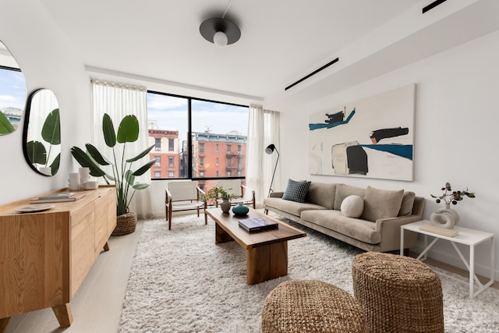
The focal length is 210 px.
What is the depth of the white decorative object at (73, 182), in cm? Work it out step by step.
Endpoints: (73, 172), (74, 190)
Actual size ≈ 21.8 cm
Apparent size = sqrt((74 - 73)^2 + (190 - 172)^2) = 18 px
Depth = focal length * actual size / apparent size = 210 * 21.8 / 18 = 254.3 cm
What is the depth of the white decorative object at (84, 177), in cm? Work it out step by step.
Endpoints: (80, 167), (82, 184)
Actual size ≈ 22.9 cm
Apparent size = sqrt((82 - 80)^2 + (184 - 167)^2) = 17 px
Depth = focal length * actual size / apparent size = 210 * 22.9 / 17 = 282.9 cm
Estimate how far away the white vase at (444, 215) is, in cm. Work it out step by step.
Endpoints: (449, 205), (431, 223)
Actual size ≈ 26.3 cm
Apparent size = sqrt((449 - 431)^2 + (223 - 205)^2) = 25 px
Depth = focal length * actual size / apparent size = 210 * 26.3 / 25 = 220.9 cm
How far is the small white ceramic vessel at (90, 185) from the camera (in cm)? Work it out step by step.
Endpoints: (82, 186), (98, 185)
Actual size ≈ 20.8 cm
Apparent size = sqrt((98 - 82)^2 + (186 - 185)^2) = 16 px
Depth = focal length * actual size / apparent size = 210 * 20.8 / 16 = 273.0 cm
